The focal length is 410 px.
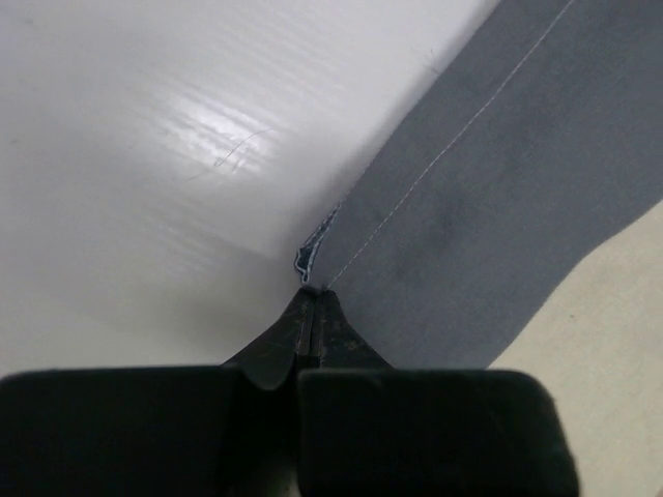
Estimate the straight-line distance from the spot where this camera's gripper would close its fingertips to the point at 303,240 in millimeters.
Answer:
22

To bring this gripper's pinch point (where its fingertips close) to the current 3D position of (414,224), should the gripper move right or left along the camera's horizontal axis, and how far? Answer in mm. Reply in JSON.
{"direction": "right", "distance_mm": 36}

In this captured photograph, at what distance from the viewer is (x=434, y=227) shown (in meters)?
0.150

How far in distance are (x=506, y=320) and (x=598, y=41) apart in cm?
10.7

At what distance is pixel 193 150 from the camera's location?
146 mm

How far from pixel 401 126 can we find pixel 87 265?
125mm

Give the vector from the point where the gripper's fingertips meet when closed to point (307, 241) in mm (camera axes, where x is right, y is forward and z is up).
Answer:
(-4, 3, 21)

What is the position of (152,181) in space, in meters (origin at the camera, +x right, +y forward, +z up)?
(-0.065, 0.145, 0.026)

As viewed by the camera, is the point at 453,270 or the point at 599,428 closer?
the point at 453,270

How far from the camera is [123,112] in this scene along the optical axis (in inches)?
5.55

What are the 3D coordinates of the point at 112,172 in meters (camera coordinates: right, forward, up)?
(-0.079, 0.143, 0.029)

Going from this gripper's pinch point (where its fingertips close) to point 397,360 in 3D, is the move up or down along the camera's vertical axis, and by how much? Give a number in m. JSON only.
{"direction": "down", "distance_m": 0.025}

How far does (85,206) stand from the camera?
5.63 inches

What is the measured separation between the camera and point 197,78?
14.3cm

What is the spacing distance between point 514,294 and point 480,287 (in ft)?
0.050

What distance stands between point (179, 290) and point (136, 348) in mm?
28

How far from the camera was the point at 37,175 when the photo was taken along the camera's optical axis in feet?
0.459

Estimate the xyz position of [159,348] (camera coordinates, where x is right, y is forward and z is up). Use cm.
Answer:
(-6.7, 15.3, -3.6)

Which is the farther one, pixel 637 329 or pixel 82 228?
pixel 637 329

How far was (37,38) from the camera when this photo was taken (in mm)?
134

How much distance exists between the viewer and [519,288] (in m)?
0.158

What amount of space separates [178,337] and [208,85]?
93 mm

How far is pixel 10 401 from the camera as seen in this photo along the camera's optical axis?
0.108ft

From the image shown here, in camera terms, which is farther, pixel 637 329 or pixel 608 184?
pixel 637 329

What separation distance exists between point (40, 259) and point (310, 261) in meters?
0.096
